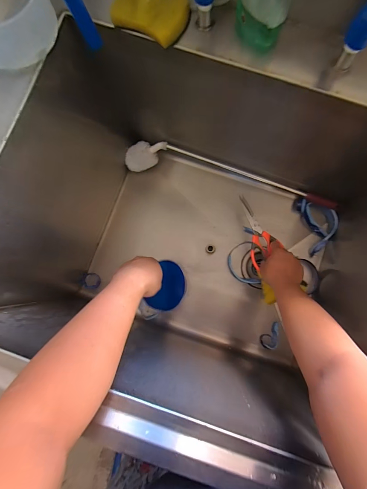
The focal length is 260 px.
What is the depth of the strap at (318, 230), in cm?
70.6
